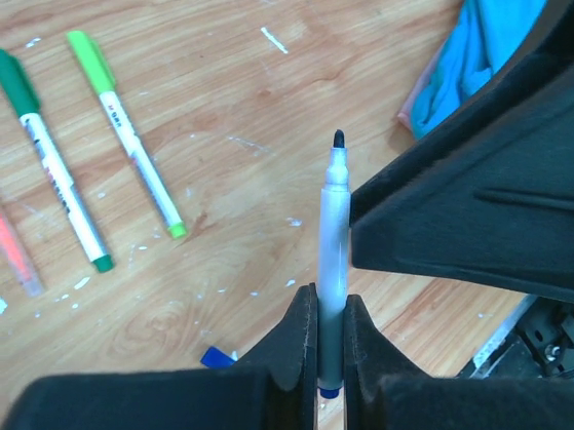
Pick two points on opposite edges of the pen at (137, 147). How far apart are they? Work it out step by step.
True span ≈ 14.2 cm
Endpoints: (76, 30), (183, 235)
Span in the image = √((183 − 76)² + (235 − 30)²) = 231 px
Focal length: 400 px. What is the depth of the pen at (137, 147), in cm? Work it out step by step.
Depth = focal length × true span / span in the image = 400 × 14.2 / 231 = 24.6 cm
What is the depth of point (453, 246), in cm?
10.6
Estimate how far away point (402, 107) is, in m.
0.342
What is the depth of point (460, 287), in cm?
33.1
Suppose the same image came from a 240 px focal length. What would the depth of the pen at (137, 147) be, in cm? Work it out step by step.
Depth = focal length × true span / span in the image = 240 × 14.2 / 231 = 14.8 cm
